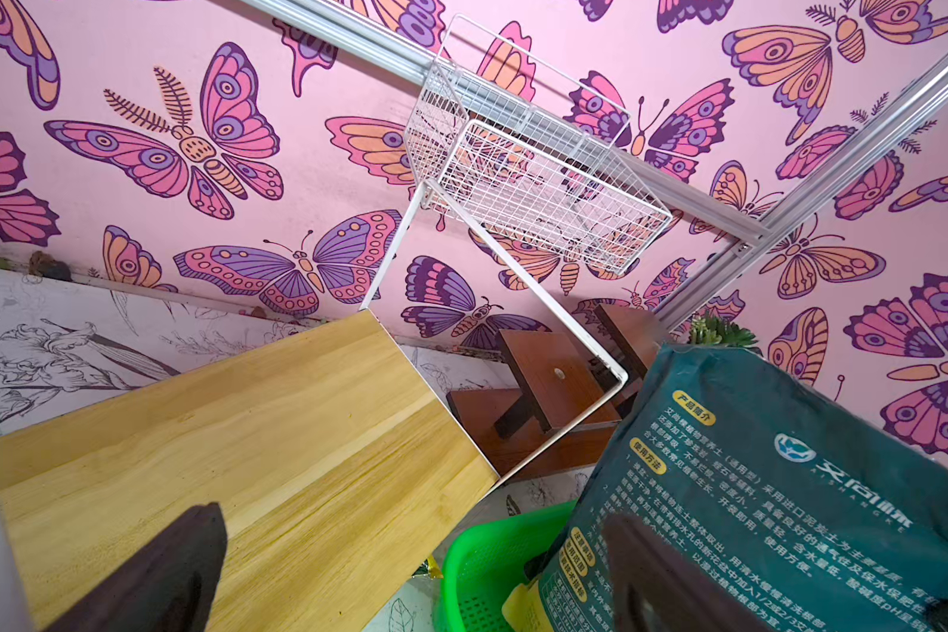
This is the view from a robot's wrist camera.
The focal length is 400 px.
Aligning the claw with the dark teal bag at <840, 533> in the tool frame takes 238 mm right and 120 mm down.
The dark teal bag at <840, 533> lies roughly 279 mm from the fingertips.
